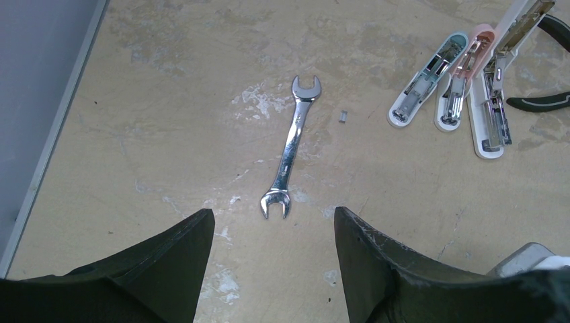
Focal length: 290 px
Q: the depth at the wrench in inches?
A: 13.4
Q: Measure the sideways offset of the wrench from the jaws. In inches, please.
A: 1.1 to the right
